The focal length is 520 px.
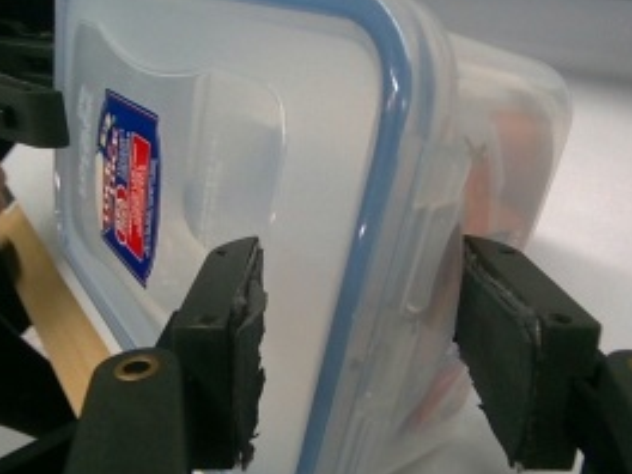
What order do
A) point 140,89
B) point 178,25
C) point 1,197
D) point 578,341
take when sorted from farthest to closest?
point 1,197 > point 140,89 > point 178,25 > point 578,341

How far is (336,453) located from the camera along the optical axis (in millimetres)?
93

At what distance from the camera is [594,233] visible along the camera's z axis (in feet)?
0.547

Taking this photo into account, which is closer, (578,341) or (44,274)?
(578,341)

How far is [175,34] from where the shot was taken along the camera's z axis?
0.510ft

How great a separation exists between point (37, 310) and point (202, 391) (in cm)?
32.0

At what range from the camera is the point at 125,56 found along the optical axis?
18.8 cm

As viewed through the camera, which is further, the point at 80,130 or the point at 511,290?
the point at 80,130

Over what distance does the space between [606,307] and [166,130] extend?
0.148 meters

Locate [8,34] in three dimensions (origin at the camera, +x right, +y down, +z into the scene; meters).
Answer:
(-0.156, -0.103, 0.264)

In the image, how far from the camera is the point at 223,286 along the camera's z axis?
79mm

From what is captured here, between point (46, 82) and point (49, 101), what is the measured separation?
2.35 inches

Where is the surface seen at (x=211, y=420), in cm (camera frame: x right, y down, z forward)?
(-1.4, 2.5, 7.1)

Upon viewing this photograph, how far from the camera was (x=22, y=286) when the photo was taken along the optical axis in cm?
37.1

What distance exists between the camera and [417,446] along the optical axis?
0.518 ft

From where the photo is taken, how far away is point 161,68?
16.9cm

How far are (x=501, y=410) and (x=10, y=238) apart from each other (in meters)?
0.437

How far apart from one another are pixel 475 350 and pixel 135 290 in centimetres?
15.4

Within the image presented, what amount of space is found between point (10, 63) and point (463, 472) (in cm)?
26.5

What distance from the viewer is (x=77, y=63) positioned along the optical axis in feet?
0.711

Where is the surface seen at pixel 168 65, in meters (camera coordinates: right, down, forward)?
(-0.046, -0.054, 0.165)

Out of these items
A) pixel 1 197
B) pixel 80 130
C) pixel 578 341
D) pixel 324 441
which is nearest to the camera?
pixel 578 341

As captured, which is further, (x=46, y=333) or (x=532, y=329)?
(x=46, y=333)
